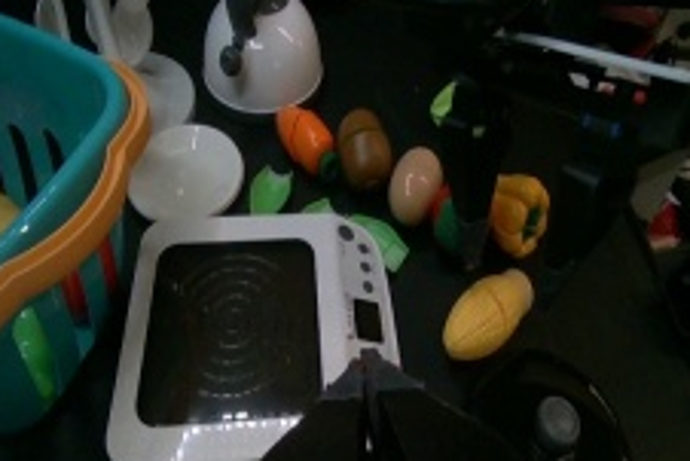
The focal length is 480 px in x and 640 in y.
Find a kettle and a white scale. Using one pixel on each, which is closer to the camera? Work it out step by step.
Kettle: at (264, 32), depth ≈ 43.5 cm
White scale: at (254, 322), depth ≈ 31.6 cm
Comparison: 31.6 < 43.5
Closer: white scale
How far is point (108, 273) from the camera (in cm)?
30.5
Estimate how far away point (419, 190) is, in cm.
38.7
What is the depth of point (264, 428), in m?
0.282
